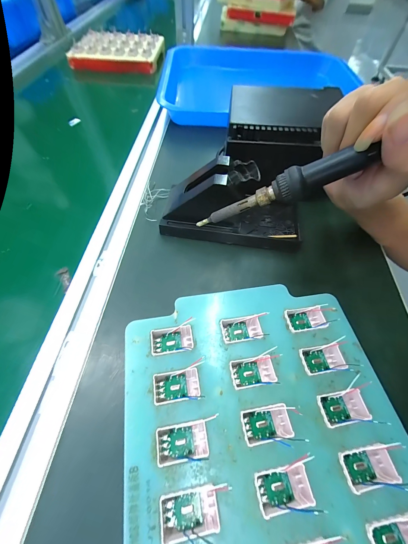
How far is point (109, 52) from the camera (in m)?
0.56
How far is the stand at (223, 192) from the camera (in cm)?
24.8
